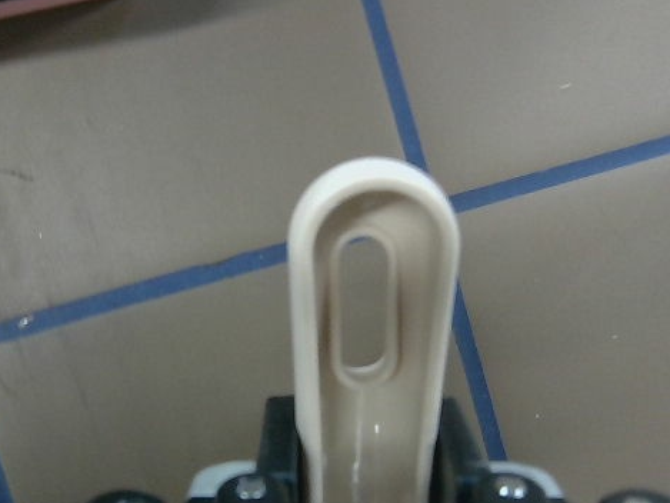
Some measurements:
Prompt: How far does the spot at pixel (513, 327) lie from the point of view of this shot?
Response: 339 mm.

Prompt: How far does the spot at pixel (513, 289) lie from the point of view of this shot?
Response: 340 mm.

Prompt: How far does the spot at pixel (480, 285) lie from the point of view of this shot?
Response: 337 mm.

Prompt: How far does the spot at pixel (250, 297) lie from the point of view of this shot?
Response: 315 mm.

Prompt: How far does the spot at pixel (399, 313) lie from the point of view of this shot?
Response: 146 mm.

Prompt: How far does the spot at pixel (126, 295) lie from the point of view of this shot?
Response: 304 mm.

